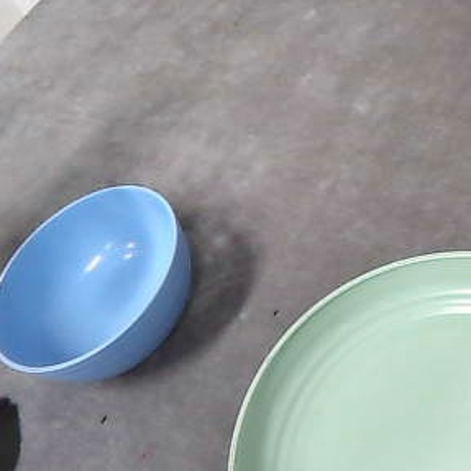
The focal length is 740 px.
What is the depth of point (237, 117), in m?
0.57
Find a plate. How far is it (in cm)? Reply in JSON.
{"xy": [458, 442], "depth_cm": 34.1}
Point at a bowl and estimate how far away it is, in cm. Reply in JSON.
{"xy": [91, 279], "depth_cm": 50.5}
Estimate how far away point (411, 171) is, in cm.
45.7
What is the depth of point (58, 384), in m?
0.48
